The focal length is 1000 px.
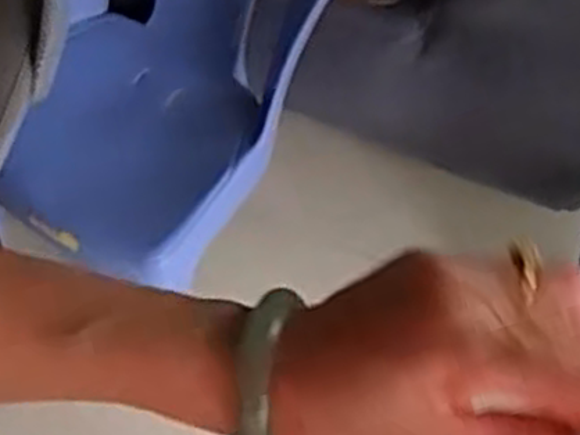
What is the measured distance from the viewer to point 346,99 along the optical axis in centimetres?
132.7

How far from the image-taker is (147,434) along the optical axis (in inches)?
54.92

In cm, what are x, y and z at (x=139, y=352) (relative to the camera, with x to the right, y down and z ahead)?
(-5.3, 4.7, 35.0)

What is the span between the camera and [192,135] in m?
1.286

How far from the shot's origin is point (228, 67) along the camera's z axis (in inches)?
49.63

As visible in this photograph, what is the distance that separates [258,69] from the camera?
1251 mm

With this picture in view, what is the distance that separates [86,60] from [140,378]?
977 mm

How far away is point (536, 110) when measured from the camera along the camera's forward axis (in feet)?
4.164

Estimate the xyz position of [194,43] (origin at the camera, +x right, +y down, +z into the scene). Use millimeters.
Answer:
(-121, -223, 1258)

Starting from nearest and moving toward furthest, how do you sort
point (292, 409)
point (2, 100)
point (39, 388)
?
point (292, 409)
point (39, 388)
point (2, 100)

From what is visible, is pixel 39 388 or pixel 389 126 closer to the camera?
pixel 39 388

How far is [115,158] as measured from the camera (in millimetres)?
1291

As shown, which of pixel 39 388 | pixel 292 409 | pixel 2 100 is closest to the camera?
pixel 292 409

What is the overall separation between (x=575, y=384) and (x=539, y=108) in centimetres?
100.5

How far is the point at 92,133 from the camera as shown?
128.9 centimetres

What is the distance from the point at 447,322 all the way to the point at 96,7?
1025 millimetres

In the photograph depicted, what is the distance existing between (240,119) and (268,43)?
10.7 cm

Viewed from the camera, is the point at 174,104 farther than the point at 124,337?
Yes

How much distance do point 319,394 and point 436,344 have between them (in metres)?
0.041

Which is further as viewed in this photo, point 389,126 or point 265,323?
point 389,126

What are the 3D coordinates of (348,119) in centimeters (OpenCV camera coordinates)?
(7.9, -13.1, 134.1)

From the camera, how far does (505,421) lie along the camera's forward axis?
331 millimetres

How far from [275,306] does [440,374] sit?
0.227 ft
